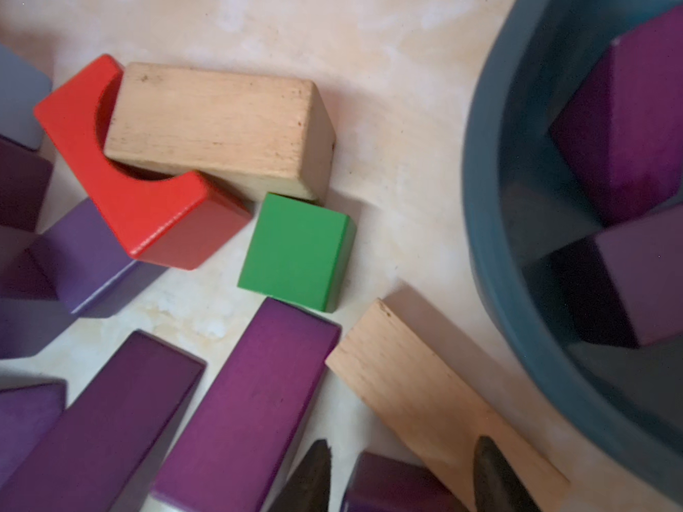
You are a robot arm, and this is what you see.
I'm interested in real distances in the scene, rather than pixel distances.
Operator: Let me check the distance from pixel <383, 267> to pixel <75, 369>.
Robot: About 11 cm, straight-line.
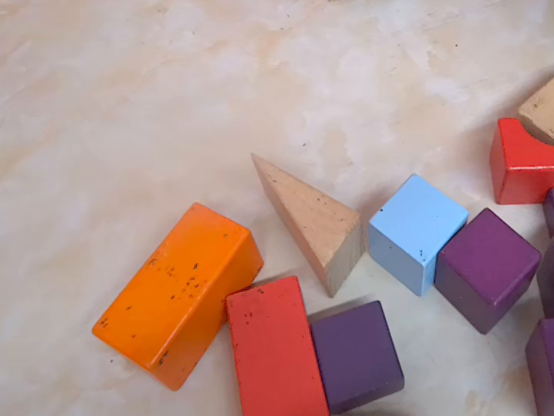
Operator: Let me check the distance from pixel <513, 144> to pixel <66, 31>.
Robot: About 28 cm, straight-line.
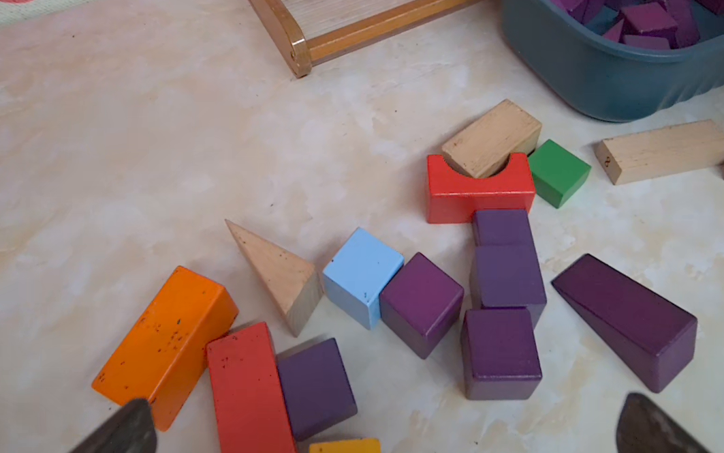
Operator: Let me check the distance from pixel <600, 329> to pixel <38, 82>.
Robot: About 43 cm, straight-line.
